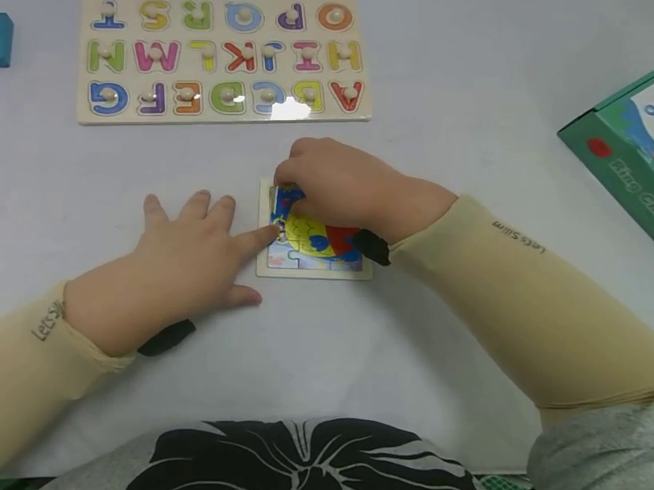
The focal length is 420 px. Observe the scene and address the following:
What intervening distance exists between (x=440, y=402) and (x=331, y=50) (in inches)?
16.24

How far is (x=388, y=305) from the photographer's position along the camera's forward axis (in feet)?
1.32

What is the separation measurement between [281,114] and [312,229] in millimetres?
140

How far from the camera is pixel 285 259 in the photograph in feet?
1.29

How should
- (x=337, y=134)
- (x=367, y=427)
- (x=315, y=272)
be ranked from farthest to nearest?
1. (x=337, y=134)
2. (x=315, y=272)
3. (x=367, y=427)

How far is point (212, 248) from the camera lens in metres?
0.31

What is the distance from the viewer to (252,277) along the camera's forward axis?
385 mm

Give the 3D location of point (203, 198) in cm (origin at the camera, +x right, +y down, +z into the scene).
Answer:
(-11.1, -4.7, 36.9)

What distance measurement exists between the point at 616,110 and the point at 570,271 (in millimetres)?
268

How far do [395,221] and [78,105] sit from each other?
0.34m

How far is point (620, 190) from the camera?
1.546 ft

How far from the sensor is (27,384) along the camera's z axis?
23.3 cm

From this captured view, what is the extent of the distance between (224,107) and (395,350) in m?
0.31

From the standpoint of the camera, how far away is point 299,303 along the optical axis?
15.28 inches

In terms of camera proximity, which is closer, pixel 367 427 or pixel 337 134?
pixel 367 427

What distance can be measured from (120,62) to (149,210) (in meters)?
0.21

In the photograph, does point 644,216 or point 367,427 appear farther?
point 644,216

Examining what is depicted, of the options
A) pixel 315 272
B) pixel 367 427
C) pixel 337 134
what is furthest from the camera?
pixel 337 134

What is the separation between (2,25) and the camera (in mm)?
397

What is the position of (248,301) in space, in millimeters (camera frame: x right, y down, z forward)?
(-67, 53, 353)

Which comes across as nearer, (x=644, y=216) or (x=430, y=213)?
(x=430, y=213)

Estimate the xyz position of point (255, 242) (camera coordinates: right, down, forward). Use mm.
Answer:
(-61, -2, 356)

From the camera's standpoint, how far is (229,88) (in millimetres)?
427
